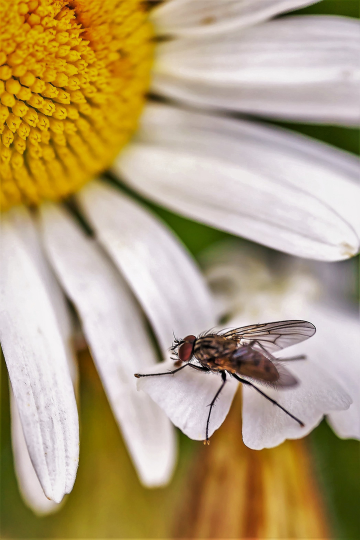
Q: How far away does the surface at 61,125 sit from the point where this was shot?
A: Roughly 0.045 meters from the viewpoint.
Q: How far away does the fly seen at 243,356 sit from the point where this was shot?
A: Roughly 0.044 meters from the viewpoint.
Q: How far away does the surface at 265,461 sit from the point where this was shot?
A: Roughly 0.054 meters from the viewpoint.
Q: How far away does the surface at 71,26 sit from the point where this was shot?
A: Roughly 0.043 meters from the viewpoint.
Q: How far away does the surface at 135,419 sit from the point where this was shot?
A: Roughly 0.048 meters from the viewpoint.
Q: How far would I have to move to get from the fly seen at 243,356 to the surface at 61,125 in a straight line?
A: ~0.016 meters
